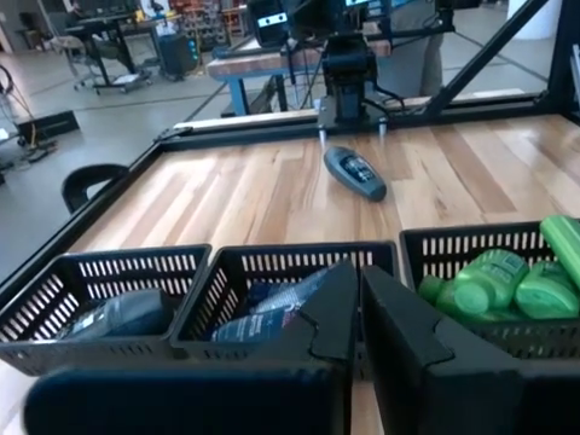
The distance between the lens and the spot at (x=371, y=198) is 49.5 centimetres.
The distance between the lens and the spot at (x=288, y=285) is 33.9 centimetres.
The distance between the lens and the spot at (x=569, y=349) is 25.1 centimetres.
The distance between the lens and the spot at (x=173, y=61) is 492.3 centimetres.
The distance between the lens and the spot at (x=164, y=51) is 484.7 centimetres.
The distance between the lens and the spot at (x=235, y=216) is 52.6 centimetres.
